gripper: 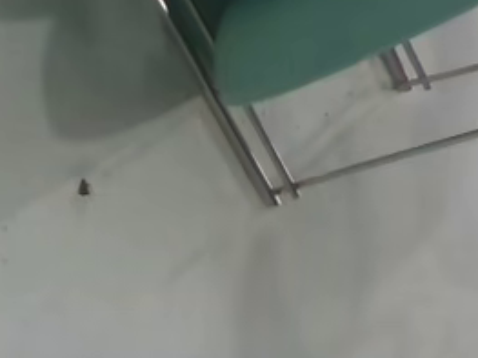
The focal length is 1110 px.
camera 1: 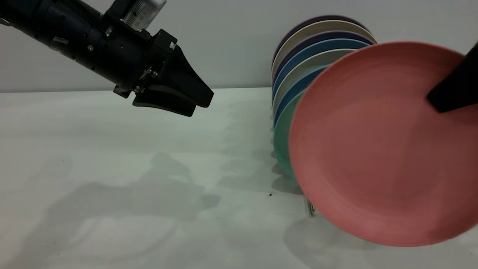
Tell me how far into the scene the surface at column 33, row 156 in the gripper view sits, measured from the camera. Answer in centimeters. 29.6
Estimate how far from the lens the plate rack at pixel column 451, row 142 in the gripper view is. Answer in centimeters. 42.4
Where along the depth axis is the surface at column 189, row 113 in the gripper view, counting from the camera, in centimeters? 33.6
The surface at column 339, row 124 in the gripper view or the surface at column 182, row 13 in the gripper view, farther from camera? surface at column 339, row 124 in the gripper view
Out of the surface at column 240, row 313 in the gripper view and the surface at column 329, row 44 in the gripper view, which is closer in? surface at column 329, row 44 in the gripper view
